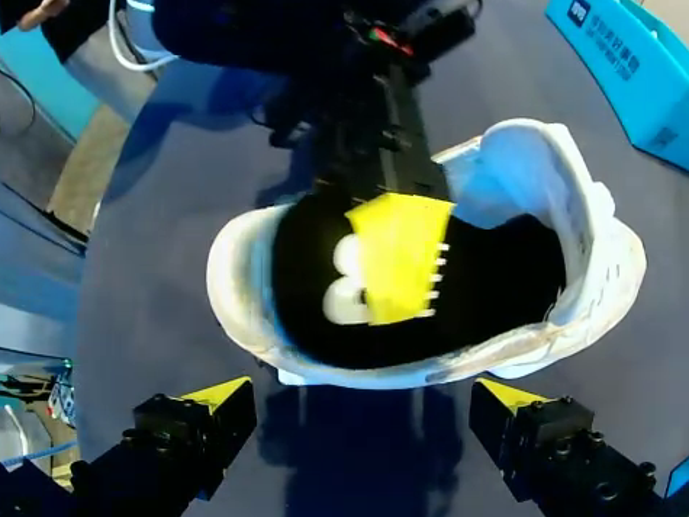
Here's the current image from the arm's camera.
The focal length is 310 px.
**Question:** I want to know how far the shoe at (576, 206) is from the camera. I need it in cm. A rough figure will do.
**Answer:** 6 cm

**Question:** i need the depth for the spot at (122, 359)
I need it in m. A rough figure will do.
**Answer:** 0.20 m

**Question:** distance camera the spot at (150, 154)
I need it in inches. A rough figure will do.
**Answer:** 11 in

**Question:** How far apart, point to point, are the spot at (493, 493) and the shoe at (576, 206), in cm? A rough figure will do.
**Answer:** 21 cm

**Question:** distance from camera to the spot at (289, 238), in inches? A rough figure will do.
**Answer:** 5 in

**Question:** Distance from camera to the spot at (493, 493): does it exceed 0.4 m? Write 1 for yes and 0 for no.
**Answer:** 0

